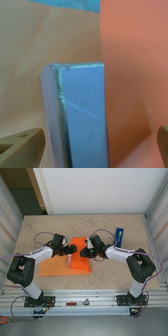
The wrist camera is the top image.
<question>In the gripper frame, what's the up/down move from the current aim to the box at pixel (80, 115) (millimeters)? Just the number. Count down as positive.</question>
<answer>-26</answer>
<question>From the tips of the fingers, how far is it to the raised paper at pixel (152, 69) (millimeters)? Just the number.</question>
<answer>64</answer>
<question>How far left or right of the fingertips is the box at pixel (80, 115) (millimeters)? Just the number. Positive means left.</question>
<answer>10</answer>
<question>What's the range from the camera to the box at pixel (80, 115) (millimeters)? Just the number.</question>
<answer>71</answer>
